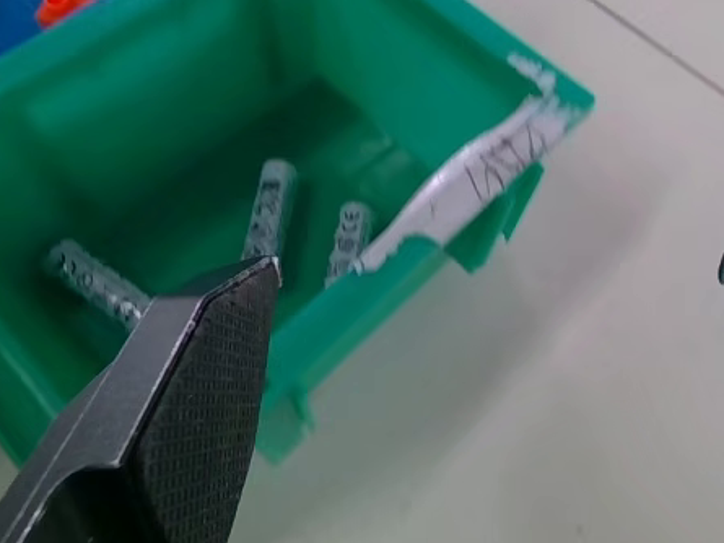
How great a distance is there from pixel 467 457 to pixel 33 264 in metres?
0.149

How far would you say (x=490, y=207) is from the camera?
18.9 cm

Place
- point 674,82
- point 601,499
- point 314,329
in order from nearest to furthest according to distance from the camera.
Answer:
point 314,329, point 601,499, point 674,82

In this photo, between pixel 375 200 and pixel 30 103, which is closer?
pixel 30 103

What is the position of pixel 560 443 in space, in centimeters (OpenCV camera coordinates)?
(6.4, 5.6, 20.7)

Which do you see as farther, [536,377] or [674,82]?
[674,82]

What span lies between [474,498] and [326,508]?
0.148ft

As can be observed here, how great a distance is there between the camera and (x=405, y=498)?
19.8 centimetres

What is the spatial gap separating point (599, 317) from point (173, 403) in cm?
18.9

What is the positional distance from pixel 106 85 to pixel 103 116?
0.035ft

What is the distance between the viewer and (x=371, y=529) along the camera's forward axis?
0.194 meters

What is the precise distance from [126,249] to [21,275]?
0.032 metres

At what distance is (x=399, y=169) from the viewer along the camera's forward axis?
0.238m

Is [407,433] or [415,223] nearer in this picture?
[415,223]

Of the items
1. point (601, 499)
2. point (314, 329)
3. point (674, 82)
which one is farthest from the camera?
point (674, 82)

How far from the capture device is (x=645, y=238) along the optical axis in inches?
9.47

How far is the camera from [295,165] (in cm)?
23.7

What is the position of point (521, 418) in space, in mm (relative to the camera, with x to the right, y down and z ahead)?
(52, 48, 209)

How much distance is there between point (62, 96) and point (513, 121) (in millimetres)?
124

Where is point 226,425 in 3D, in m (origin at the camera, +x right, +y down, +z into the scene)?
(-0.016, 0.018, 0.078)

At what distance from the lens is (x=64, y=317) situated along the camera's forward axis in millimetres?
206

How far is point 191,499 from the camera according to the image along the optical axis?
0.069m

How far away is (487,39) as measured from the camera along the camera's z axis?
0.599 feet
